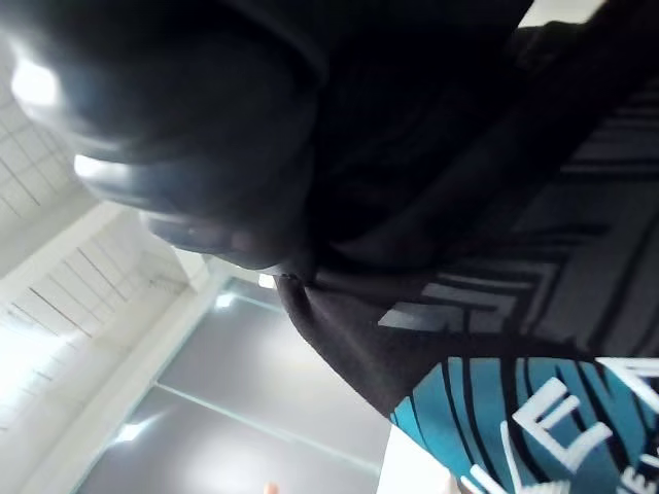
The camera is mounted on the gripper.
<question>Estimate the distance between the camera and pixel (x=450, y=284).
a: 10 cm
b: 20 cm</question>
<answer>a</answer>
<question>What's the distance to pixel (x=227, y=202) from the camera position?
a: 7 cm
b: 4 cm</question>
<answer>a</answer>
<question>Compared with pixel (x=420, y=337), is pixel (x=144, y=29) farther from the camera?
a: No
b: Yes</question>
<answer>a</answer>
<question>7 cm — is pixel (x=630, y=321) closer than that to the camera?
a: No
b: Yes</question>
<answer>a</answer>
<question>Verify: pixel (x=532, y=273) has smaller depth from the camera than pixel (x=459, y=262).
a: Yes
b: No</question>
<answer>b</answer>
<question>How far does pixel (x=227, y=202) sit from pixel (x=630, y=321)?
a: 34 cm
b: 16 cm</question>
<answer>b</answer>
